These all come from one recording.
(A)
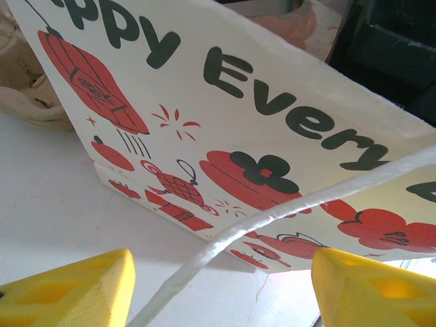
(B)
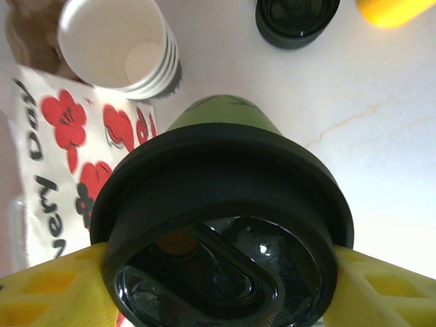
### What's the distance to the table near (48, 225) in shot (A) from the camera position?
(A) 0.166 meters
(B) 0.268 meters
(B) 0.268 meters

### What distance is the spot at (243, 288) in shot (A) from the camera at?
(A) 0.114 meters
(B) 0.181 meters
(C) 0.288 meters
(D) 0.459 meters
(C) 0.288 meters

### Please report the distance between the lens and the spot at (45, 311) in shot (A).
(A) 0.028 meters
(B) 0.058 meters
(B) 0.058 meters

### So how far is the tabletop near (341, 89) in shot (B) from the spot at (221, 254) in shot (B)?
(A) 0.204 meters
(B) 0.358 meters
(B) 0.358 meters

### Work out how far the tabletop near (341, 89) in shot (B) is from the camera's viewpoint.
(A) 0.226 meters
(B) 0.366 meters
(B) 0.366 meters

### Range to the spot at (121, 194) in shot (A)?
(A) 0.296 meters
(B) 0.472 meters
(A) 0.296 meters

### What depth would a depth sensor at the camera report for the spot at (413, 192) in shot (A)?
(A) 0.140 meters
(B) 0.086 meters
(B) 0.086 meters

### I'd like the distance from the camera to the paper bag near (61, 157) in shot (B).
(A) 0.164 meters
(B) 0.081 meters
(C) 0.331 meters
(A) 0.164 meters

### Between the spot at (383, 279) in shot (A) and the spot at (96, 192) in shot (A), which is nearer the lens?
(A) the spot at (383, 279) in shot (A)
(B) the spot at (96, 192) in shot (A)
(A) the spot at (383, 279) in shot (A)

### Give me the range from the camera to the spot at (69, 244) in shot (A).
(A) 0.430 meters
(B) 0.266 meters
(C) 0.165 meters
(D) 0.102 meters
(B) 0.266 meters

